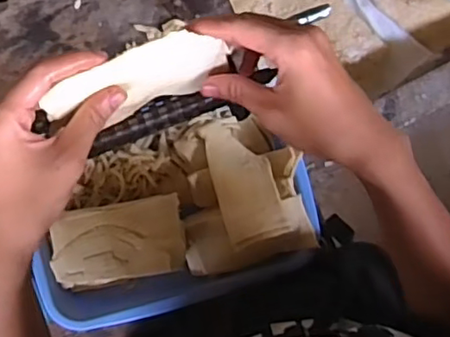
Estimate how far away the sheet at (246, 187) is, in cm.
64.7
